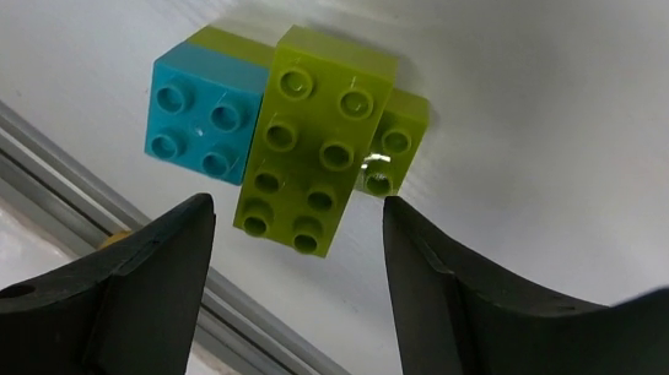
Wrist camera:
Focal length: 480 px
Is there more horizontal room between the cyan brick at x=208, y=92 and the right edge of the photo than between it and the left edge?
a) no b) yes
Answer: b
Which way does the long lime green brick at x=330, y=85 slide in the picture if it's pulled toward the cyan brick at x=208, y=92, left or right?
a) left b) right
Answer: a
